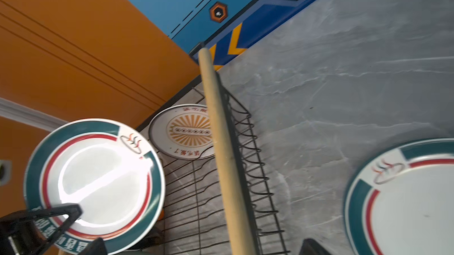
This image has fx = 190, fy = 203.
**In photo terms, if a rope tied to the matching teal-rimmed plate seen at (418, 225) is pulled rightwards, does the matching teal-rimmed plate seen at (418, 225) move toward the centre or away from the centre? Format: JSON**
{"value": "away from the centre"}

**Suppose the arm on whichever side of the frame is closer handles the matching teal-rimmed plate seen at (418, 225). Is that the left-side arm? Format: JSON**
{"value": "no"}

